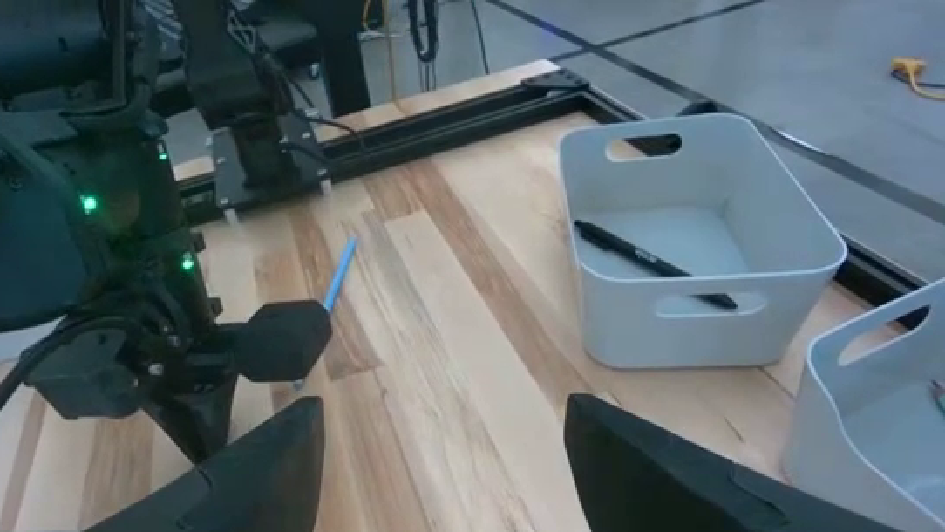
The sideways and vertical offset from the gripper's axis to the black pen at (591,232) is 0.153 m right and 0.042 m down.
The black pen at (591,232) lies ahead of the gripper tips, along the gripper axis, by 0.358 m.
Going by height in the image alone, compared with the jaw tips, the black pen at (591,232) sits higher.
